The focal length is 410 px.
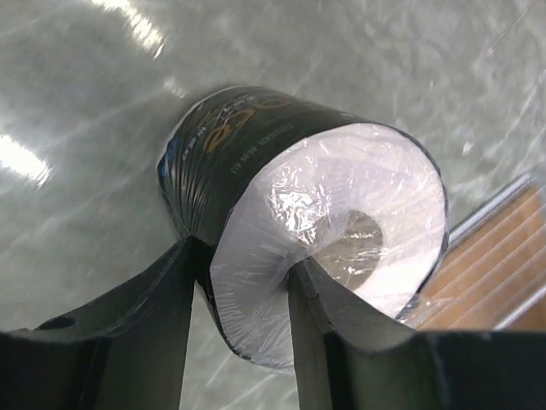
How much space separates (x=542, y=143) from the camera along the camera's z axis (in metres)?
0.340

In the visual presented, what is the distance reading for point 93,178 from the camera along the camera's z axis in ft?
0.703

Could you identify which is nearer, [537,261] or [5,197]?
[5,197]

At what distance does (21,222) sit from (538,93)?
369 mm

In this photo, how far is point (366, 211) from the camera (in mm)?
140

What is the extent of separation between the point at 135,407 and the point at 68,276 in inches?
7.13

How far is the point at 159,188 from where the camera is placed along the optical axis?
0.229m

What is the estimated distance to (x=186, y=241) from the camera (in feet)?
0.455

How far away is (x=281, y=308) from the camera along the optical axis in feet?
0.461

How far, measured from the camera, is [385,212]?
143 mm

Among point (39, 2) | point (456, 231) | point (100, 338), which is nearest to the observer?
point (100, 338)

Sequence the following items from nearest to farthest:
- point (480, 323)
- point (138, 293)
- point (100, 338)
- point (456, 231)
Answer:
point (100, 338), point (138, 293), point (456, 231), point (480, 323)

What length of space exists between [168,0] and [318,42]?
0.285 feet

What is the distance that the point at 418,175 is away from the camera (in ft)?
0.465

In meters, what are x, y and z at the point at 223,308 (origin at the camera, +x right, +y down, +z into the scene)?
(-0.016, 0.034, 0.132)

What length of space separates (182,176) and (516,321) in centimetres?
38.3

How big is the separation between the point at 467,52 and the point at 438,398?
0.296 meters

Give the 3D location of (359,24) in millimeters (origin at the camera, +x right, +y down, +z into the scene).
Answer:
(51, -107, 239)

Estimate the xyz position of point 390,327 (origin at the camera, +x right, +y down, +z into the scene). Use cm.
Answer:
(2.2, 2.3, 7.5)

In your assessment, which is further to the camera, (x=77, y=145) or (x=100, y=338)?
(x=77, y=145)

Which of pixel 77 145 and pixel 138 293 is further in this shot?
pixel 77 145

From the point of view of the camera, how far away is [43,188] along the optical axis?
206mm

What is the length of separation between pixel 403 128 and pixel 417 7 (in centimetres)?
7.5
